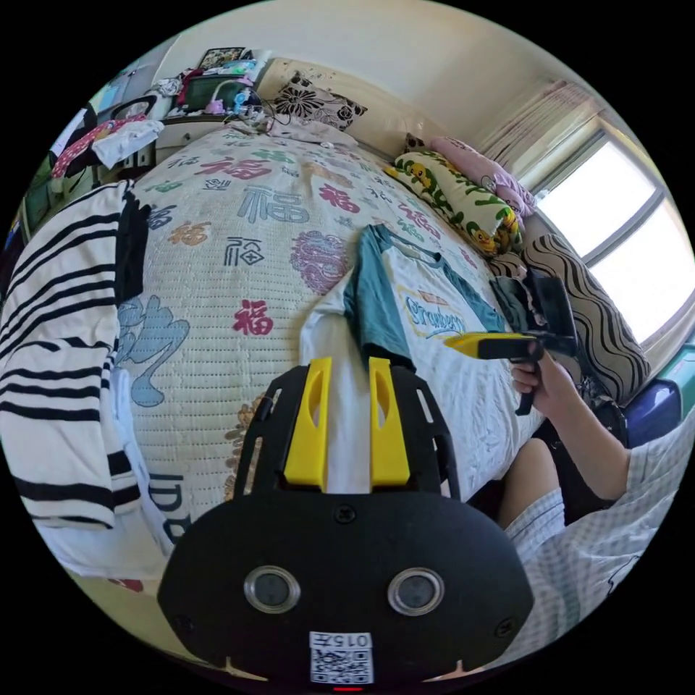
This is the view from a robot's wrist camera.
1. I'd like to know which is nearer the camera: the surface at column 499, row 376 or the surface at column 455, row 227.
the surface at column 499, row 376
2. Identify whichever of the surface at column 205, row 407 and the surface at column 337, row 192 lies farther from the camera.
the surface at column 337, row 192
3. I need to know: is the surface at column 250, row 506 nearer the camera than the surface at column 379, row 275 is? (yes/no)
yes
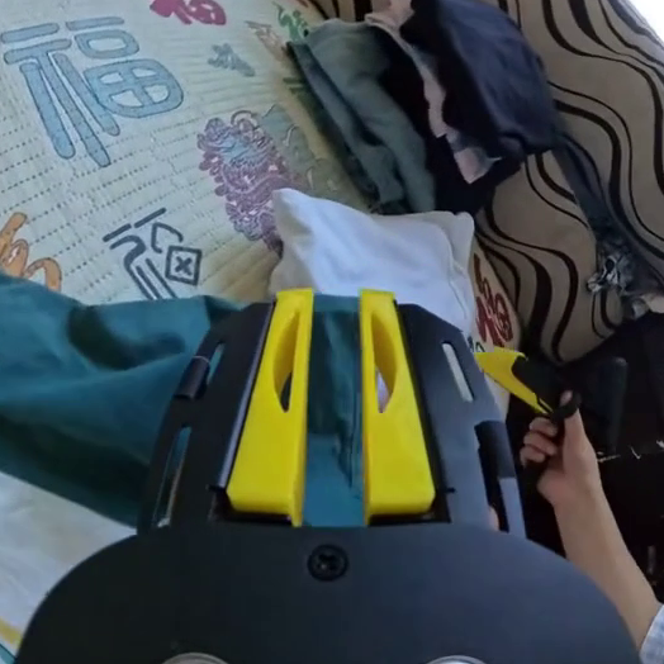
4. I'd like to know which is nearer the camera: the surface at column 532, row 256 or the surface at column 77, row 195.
the surface at column 77, row 195
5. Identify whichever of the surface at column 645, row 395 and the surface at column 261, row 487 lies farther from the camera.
the surface at column 645, row 395
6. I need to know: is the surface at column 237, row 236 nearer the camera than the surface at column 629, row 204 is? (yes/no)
yes
